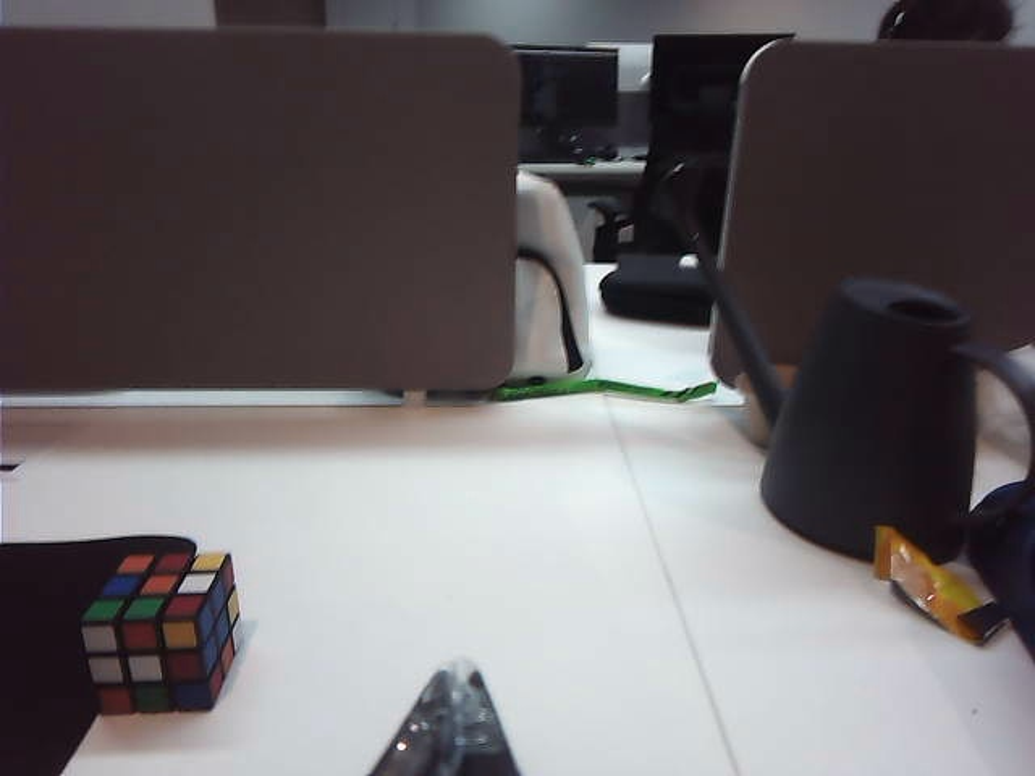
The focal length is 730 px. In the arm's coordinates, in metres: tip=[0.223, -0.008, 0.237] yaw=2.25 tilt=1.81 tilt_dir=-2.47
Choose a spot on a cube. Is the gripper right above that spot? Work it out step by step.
Cube: at (159, 632)
Going straight down, the gripper lands: below the picture
Offset right in the picture ~ -0.176 m
Offset up in the picture ~ 0.226 m
Picture right, in the arm's axes = (cos(yaw), sin(yaw)) = (cos(2.25), sin(2.25)) = (-0.628, 0.778)
Picture up, in the arm's axes = (-sin(yaw), cos(yaw)) = (-0.778, -0.628)
Move = offset right * picture right + offset up * picture up = -0.176 * (-0.628, 0.778) + 0.226 * (-0.778, -0.628) = (-0.065, -0.279) m
New position = tip + move = (0.223, -0.008) + (-0.065, -0.279) = (0.158, -0.287) m
Distance to move = sqrt((-0.065)**2 + (-0.279)**2) = 0.286 m
Lined up (within 0.02 m)? 0.286 >= 0.02, so no
